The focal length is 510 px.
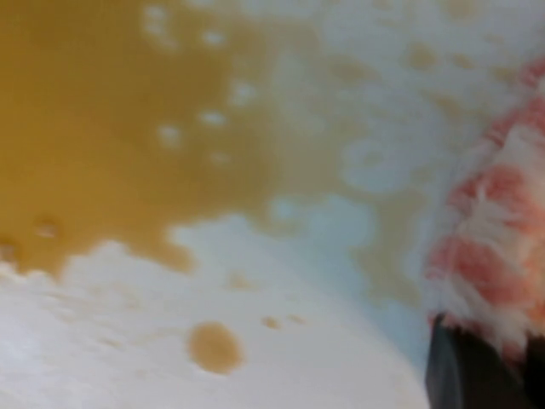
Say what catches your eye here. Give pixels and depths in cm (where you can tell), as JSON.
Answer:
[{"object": "spill", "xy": [111, 127], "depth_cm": 14.2}, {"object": "cloth", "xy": [499, 246]}]

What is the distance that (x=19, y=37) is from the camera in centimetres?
14.3

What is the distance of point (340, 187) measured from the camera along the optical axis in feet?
0.43

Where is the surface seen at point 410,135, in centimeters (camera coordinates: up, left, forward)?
(1.9, -3.6, 12.7)

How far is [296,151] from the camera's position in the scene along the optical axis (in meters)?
0.13

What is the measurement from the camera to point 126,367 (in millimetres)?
153

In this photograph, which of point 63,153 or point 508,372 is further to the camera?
point 63,153

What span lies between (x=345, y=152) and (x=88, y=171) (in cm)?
7.2

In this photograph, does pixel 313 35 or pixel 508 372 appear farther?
pixel 313 35

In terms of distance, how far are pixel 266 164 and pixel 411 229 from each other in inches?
1.60

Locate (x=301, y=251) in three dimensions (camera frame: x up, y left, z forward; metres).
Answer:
(-0.011, -0.009, 0.136)

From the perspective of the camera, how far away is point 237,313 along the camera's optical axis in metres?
0.14

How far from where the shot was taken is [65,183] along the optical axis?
0.15m

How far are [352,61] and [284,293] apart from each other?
62 millimetres

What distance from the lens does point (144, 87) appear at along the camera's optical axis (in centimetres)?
13.8

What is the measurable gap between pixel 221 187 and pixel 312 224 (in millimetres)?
26

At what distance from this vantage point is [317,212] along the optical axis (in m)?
0.13
